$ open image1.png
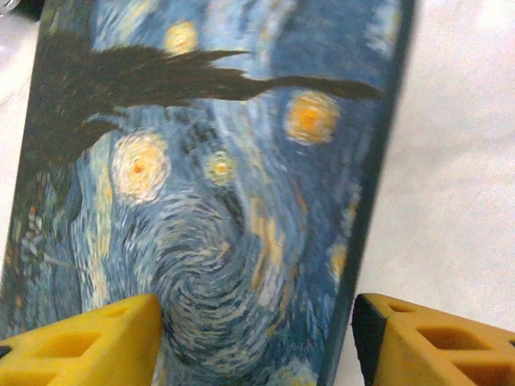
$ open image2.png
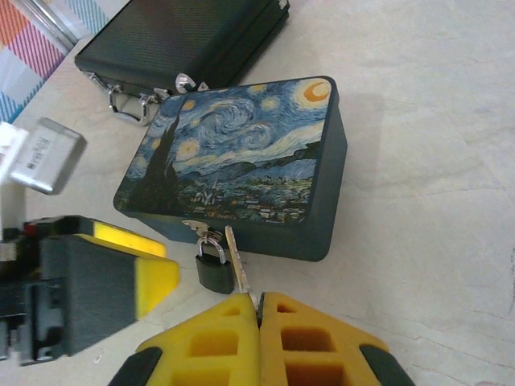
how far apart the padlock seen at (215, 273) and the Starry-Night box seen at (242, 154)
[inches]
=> 3.8 inches.
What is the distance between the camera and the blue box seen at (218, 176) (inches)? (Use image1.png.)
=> 3.4 inches.
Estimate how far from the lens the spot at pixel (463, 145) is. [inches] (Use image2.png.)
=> 9.9 inches.
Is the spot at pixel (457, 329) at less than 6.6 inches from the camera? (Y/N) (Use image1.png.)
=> Y.
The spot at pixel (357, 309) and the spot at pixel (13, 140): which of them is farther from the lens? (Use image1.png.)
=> The spot at pixel (13, 140).
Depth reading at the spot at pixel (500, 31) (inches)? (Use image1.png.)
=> 4.9 inches.
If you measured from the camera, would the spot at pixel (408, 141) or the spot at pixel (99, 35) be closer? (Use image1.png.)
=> The spot at pixel (99, 35).
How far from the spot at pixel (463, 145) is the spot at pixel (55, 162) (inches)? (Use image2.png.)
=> 11.6 inches.
